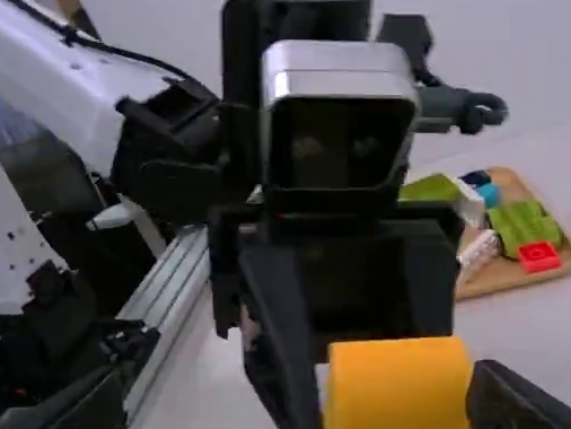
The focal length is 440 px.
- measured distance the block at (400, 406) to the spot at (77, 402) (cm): 6.6
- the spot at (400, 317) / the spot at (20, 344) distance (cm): 39.6
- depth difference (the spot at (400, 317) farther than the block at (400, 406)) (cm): 6.4
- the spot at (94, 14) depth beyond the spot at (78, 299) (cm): 30.0
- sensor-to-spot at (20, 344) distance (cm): 41.5
